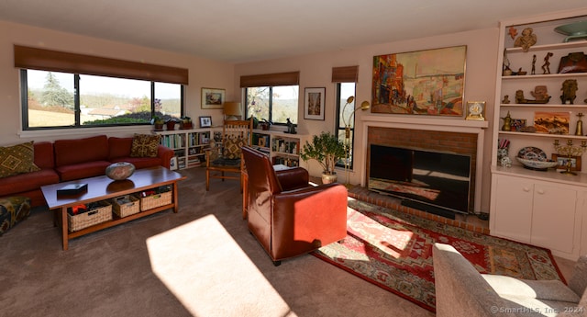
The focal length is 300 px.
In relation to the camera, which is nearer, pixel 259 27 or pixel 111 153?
pixel 259 27

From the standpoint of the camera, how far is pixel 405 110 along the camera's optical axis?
443cm

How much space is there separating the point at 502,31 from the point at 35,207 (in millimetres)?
6143

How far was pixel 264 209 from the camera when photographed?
9.22 feet

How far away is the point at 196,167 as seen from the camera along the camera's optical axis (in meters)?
6.44

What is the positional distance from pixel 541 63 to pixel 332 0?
2536 millimetres

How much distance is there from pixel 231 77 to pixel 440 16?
5028mm

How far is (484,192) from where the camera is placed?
3869 mm

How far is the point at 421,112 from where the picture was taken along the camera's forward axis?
4289 mm

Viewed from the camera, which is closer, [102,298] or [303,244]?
[102,298]

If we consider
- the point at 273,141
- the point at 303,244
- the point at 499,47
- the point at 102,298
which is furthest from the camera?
the point at 273,141

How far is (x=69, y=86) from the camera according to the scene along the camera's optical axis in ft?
15.9

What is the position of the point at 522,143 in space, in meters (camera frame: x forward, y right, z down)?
(3.57, 2.75, -0.18)

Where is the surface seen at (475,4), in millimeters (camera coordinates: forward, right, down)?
(2867, 1759, -1488)

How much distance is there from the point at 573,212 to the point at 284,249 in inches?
110

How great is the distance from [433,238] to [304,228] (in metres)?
1.56

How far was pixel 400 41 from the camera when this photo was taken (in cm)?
442

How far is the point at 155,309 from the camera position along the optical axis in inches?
82.4

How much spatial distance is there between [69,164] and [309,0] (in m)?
4.21

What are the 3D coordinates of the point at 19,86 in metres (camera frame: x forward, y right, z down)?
(4.33, -4.00, -1.04)

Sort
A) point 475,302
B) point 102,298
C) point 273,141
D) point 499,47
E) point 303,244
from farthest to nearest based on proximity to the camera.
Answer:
point 273,141 > point 499,47 > point 303,244 > point 102,298 > point 475,302

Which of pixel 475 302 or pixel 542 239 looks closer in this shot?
pixel 475 302

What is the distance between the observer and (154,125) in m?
5.90
